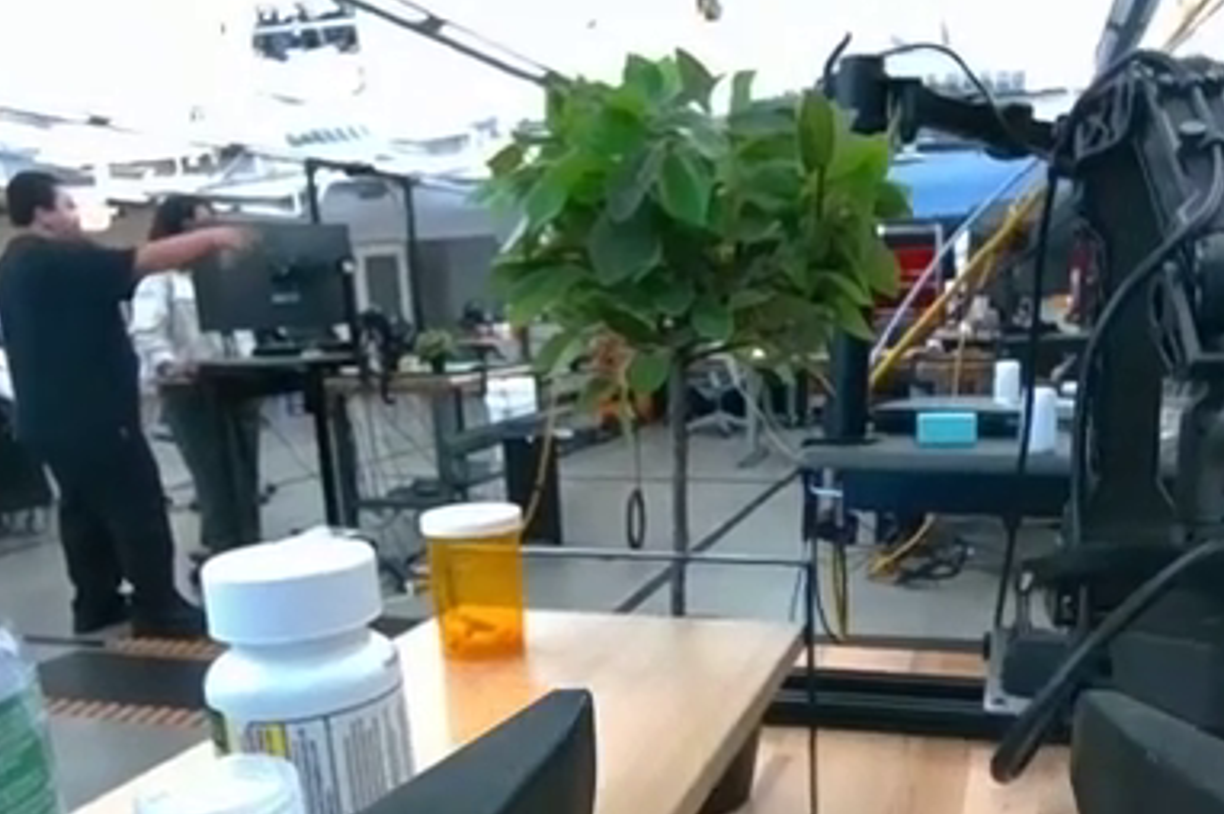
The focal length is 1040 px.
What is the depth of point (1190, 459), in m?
0.427
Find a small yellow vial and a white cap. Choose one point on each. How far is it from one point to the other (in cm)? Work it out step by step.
Small yellow vial: at (472, 530), depth ≈ 46.6 cm
White cap: at (289, 591), depth ≈ 26.3 cm
Difference across the image ≈ 2.1 cm
Depth difference = 46.6 - 26.3 = 20.3 cm
Distance = √(difference across the image² + depth difference²) = √(2.1² + 20.3²) = 20.4 cm
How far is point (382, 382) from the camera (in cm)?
446.1
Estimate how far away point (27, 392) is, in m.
3.167
